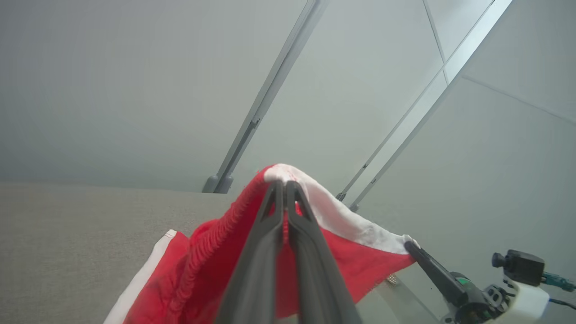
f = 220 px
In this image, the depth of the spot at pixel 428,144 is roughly 122.3 centimetres.
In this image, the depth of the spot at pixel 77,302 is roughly 21.8 centimetres.
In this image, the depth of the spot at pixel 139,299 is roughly 24.8 centimetres.
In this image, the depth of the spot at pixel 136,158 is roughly 63.3 centimetres.
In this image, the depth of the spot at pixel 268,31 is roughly 63.8 centimetres.
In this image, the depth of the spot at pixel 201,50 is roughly 56.7 centimetres.
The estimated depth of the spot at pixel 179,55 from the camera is 54.4 centimetres.
